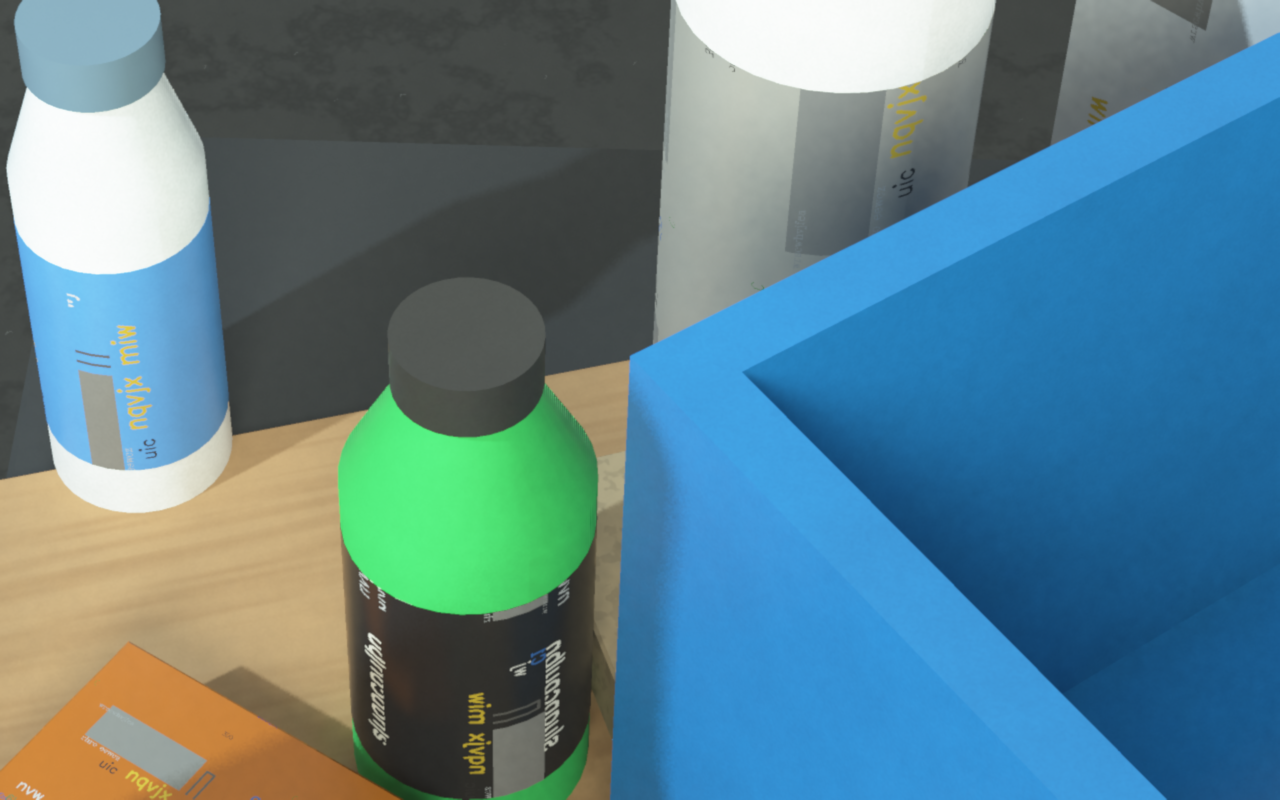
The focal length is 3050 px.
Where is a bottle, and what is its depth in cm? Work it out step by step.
Position in the image: (469, 558)
Edges: (341, 538), (596, 538)
Size in pixels = 596 - 341 = 255 px
Actual size ≈ 5.1 cm
Depth = focal length × actual size / size in pixels = 3050 × 5.1 / 255 = 61.0 cm
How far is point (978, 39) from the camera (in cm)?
64.2
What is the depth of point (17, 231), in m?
0.668
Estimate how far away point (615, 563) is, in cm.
68.2
